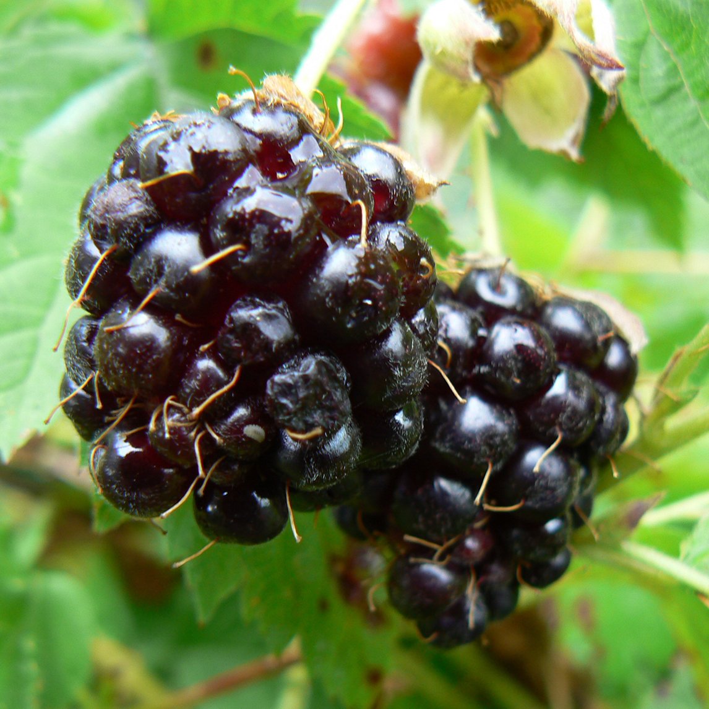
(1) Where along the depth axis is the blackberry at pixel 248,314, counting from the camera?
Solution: That's 0.048m.
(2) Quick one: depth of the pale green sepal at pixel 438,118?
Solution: 0.068m.
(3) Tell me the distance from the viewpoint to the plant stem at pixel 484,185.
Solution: It's about 0.072m away.
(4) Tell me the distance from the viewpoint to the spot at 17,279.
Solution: Approximately 0.065m.
